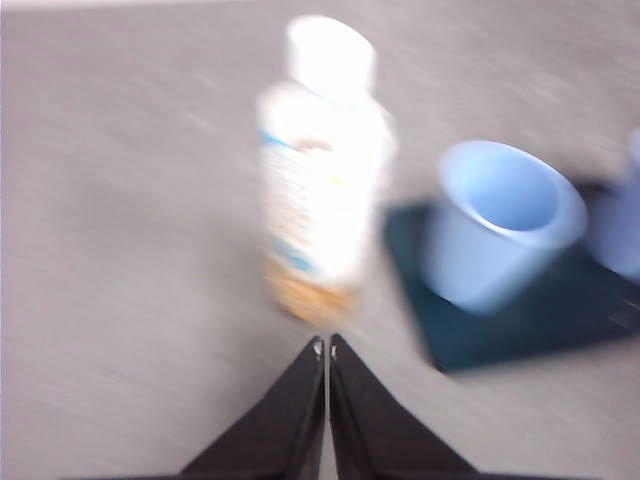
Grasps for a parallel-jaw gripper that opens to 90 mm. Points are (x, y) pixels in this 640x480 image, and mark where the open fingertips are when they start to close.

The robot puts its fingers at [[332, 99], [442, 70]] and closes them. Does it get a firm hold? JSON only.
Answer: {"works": false, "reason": "finger_hits_object"}

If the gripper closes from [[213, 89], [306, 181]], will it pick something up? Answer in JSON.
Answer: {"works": false, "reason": "misses"}

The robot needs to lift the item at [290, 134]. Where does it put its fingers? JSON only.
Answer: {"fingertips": [[260, 122], [379, 78]]}

